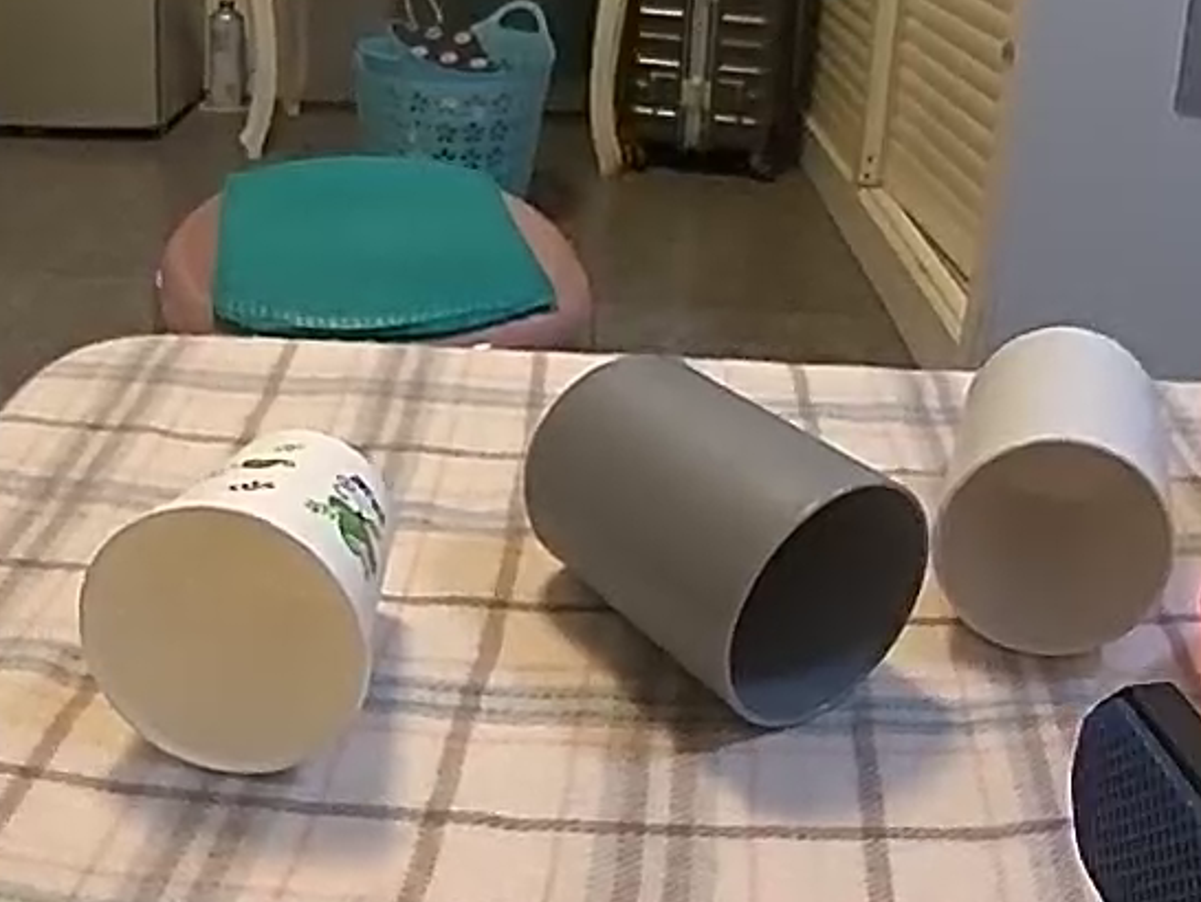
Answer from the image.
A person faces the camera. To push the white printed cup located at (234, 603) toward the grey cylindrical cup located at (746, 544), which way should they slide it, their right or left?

left

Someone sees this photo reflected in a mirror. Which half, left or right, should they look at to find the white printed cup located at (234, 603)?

right

